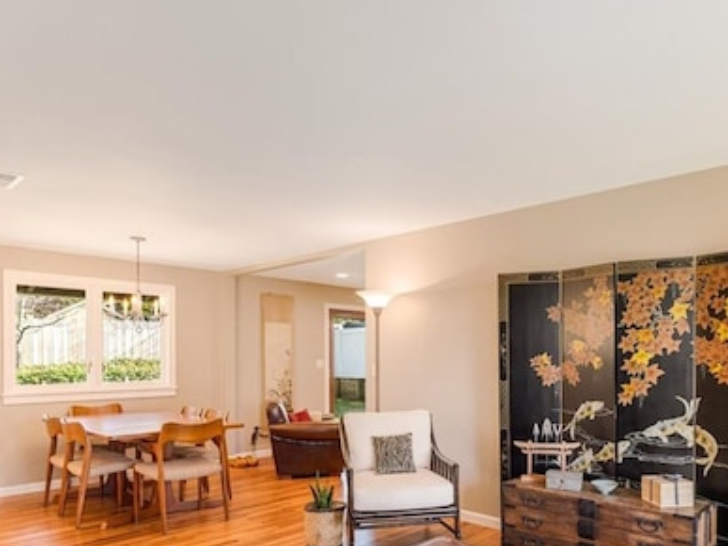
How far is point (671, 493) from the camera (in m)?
2.941
